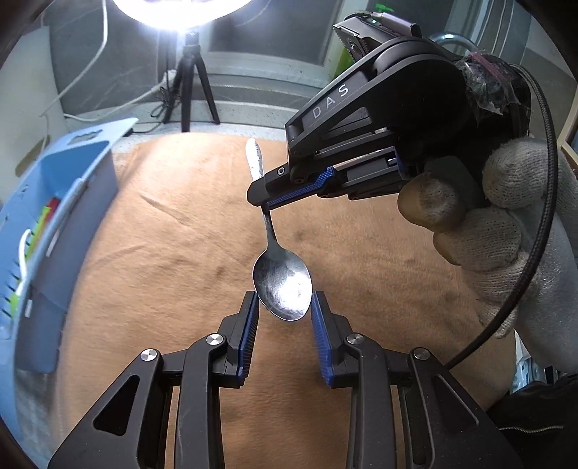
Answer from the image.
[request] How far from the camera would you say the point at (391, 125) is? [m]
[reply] That's 0.067 m.
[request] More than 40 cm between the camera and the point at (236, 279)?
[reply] Nope.
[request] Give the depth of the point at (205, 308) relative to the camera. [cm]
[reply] Maybe 16.5 cm.
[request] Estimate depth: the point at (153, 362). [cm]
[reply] The point at (153, 362) sits about 6.0 cm away.
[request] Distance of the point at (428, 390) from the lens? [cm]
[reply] The depth is 4.7 cm.
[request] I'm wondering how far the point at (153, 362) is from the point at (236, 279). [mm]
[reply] Approximately 126 mm.
